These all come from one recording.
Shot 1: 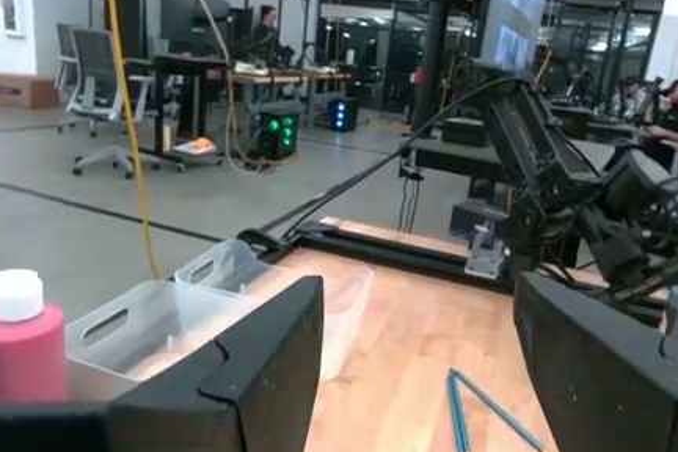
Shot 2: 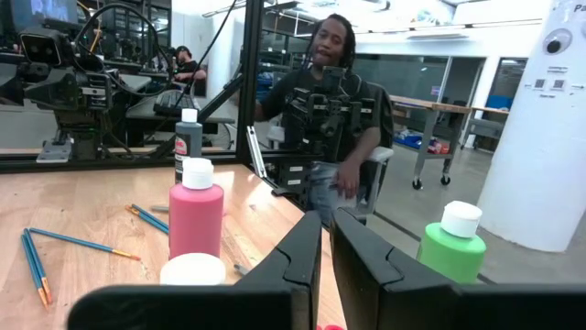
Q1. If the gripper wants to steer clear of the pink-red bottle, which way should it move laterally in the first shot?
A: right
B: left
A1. A

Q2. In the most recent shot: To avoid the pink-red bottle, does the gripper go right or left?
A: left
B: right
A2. B

